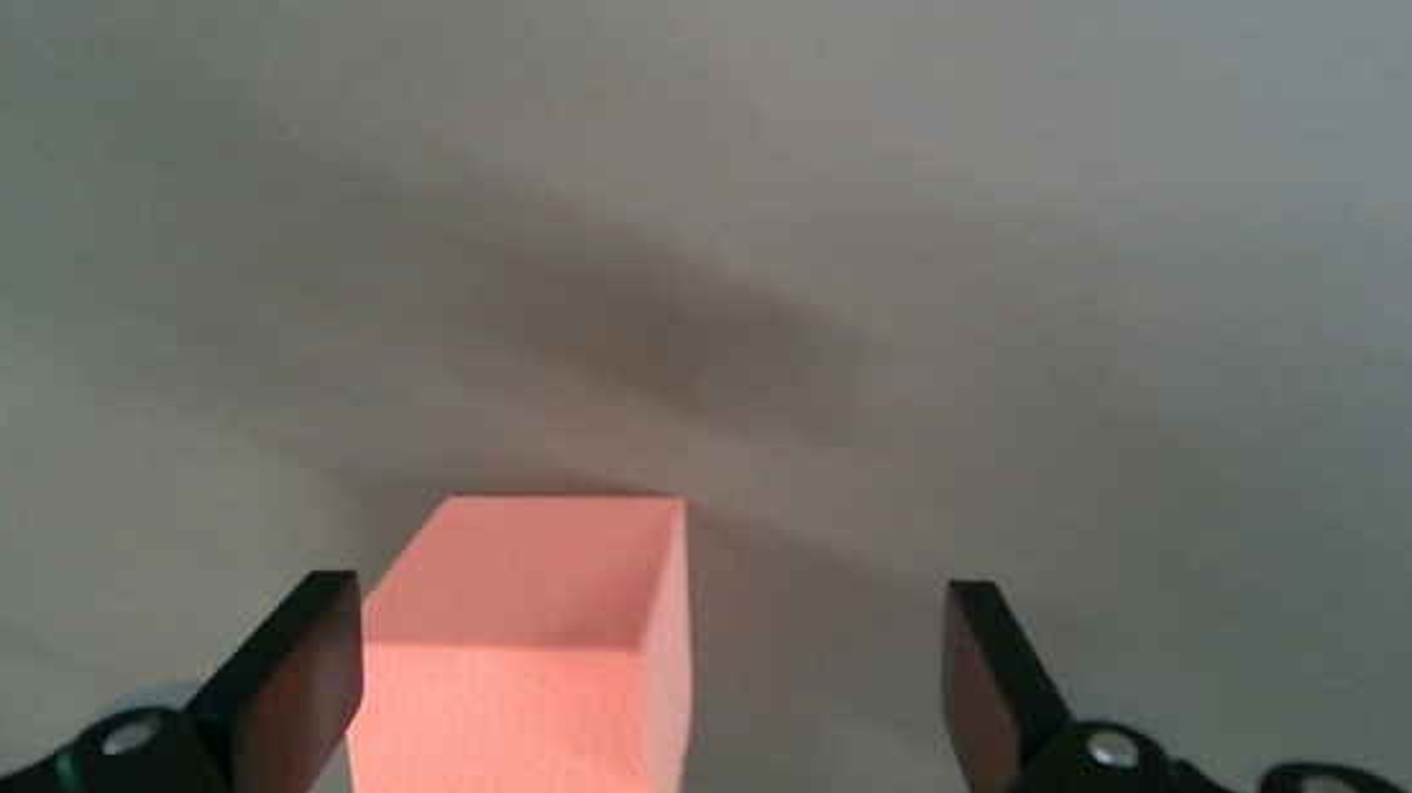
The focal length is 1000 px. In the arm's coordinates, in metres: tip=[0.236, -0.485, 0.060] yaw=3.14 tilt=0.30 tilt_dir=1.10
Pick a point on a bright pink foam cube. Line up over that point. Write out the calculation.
Bright pink foam cube: pixel (523, 722)
Where the gripper would land: (711, 423)
Offset right in the image ≈ -0.024 m
Offset up in the image ≈ -0.020 m
Image right, in the arm's axes = (cos(yaw), sin(yaw)) = (cos(3.14), sin(3.14)) = (-1.000, 0.002)
Image up, in the arm's axes = (-sin(yaw), cos(yaw)) = (-0.002, -1.000)
Move = offset right × image right + offset up × image up = -0.024 × (-1.000, 0.002) + (-0.020) × (-0.002, -1.000) = (0.024, 0.020) m
New position = tip + move = (0.236, -0.485) + (0.024, 0.020) = (0.260, -0.465) m
Length of the move = √(0.024² + 0.020²) = 0.031 m
Already lined up (within 0.02 m)? 0.031 ≥ 0.02, so no
